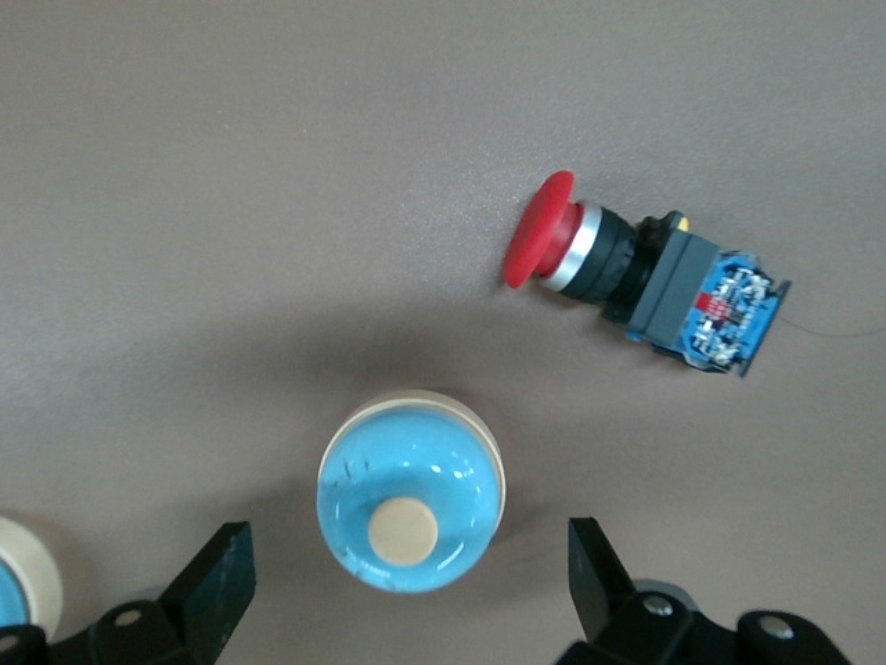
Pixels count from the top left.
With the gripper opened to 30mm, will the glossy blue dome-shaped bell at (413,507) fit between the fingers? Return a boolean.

false

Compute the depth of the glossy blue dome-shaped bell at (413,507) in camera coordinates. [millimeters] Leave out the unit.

153

